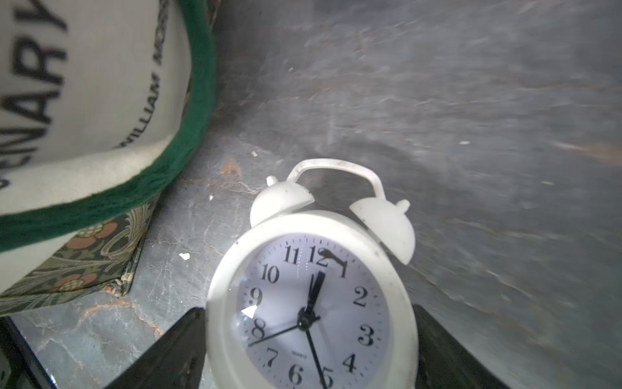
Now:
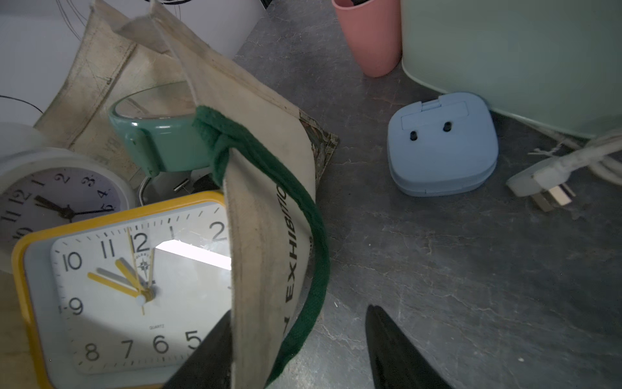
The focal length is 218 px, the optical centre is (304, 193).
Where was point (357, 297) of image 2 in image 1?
[280, 137]
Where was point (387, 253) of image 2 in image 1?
[313, 73]
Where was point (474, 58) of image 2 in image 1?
out of view
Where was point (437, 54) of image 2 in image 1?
out of view
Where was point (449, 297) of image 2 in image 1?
[387, 100]
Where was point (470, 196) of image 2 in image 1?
out of view
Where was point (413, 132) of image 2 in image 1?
out of view
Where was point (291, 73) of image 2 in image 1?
out of view
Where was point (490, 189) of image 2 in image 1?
out of view
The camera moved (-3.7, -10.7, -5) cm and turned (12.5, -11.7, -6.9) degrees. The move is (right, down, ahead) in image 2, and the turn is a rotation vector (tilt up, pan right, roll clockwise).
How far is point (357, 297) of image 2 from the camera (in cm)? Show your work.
In image 1: (280, 137)
Lens distortion: small, but non-square pixels can throw off triangulation
Depth by eye: about 23.2 cm
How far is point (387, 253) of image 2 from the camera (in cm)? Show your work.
In image 1: (313, 73)
Lens distortion: small, but non-square pixels can throw off triangulation
Depth by eye: about 23.3 cm
